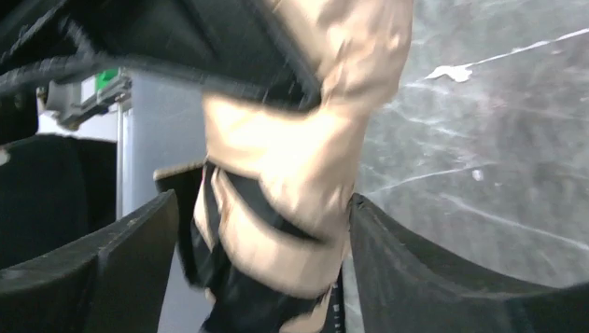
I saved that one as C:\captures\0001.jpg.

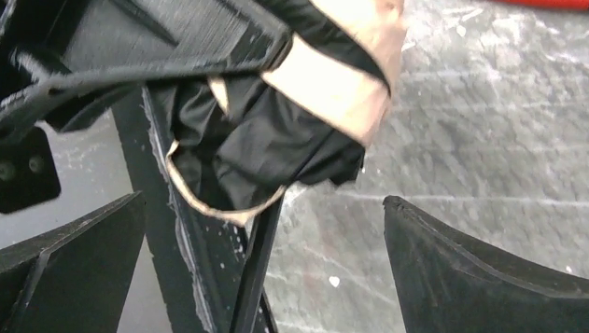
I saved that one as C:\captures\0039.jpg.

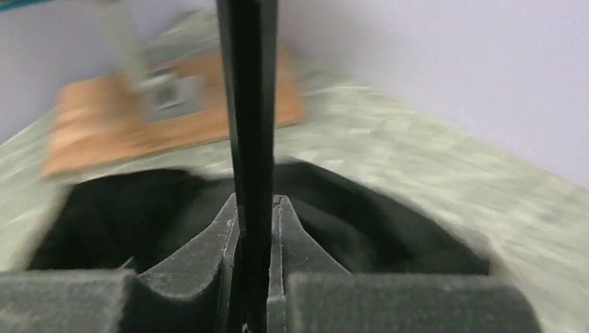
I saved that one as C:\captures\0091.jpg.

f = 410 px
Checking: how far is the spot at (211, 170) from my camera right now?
24.9 inches
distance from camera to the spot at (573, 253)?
20.0 inches
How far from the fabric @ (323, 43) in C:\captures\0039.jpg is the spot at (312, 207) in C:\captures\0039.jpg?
11.1 inches
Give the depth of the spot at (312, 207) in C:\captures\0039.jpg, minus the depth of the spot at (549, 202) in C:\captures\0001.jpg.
4.6 inches
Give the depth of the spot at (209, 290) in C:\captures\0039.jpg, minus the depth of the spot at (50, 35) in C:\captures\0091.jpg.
-11.7 inches
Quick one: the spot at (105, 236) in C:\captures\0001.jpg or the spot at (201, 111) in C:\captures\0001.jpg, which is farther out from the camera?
the spot at (201, 111) in C:\captures\0001.jpg
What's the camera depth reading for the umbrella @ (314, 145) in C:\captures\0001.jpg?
5.2 inches
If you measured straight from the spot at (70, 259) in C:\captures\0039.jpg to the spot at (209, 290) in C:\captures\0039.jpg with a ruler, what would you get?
13.8 inches
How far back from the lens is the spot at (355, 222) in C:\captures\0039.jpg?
14.6 inches
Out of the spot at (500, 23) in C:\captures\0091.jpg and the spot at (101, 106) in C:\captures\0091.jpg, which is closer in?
the spot at (500, 23) in C:\captures\0091.jpg
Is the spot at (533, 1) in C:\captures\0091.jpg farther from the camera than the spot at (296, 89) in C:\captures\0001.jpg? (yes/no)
yes
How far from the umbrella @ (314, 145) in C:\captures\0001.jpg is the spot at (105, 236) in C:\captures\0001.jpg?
2.7 inches
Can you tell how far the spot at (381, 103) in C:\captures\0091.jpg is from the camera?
26.9 inches
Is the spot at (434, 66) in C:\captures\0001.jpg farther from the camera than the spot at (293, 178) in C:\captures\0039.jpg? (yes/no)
yes
